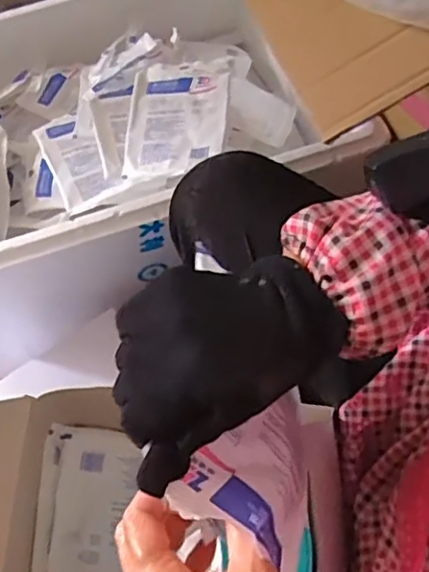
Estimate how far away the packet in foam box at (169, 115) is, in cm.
78.5
